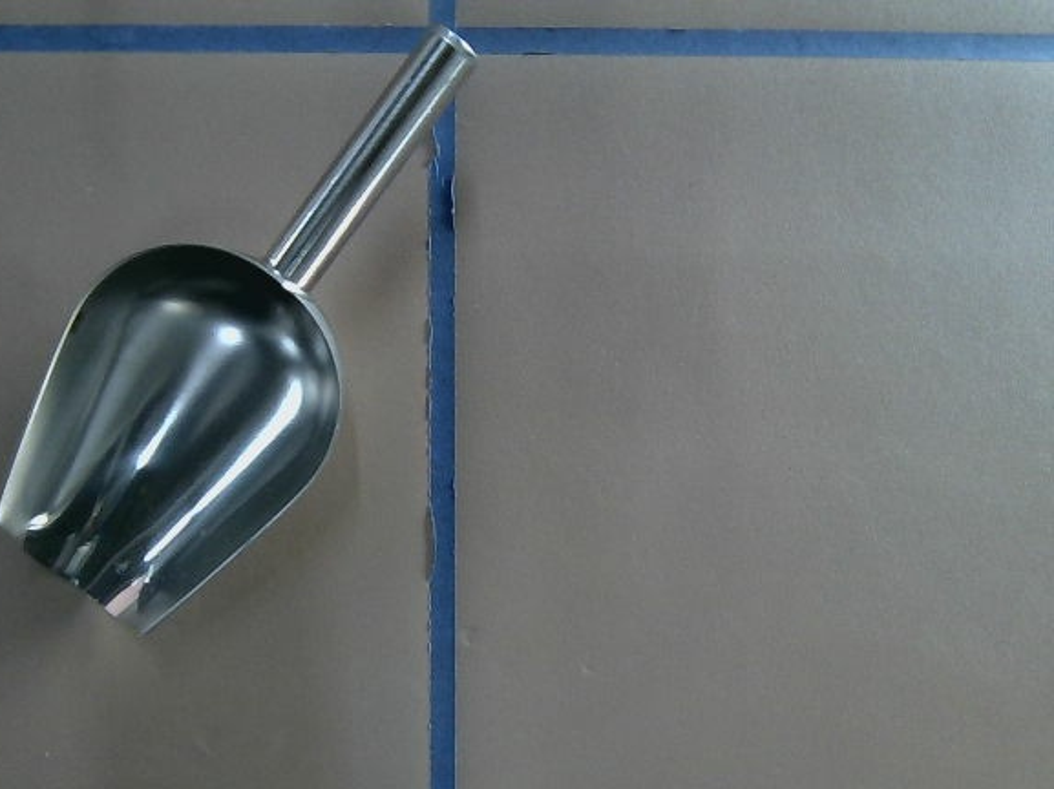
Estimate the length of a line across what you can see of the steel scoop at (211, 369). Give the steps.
True span ≈ 23.5 cm
Edge pixels: (64, 574), (455, 34)
Apparent span = √((455 − 64)² + (574 − 34)²) = 667 px
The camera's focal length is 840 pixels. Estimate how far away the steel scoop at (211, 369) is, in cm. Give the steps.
Distance = focal length × true span / apparent span = 840 × 23.5 / 667 = 29.6 cm
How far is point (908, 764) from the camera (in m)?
0.343
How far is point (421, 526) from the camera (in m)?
0.333
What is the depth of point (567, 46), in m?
0.324
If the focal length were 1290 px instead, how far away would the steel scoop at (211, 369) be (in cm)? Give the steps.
Distance = focal length × true span / apparent span = 1290 × 23.5 / 667 = 45.4 cm
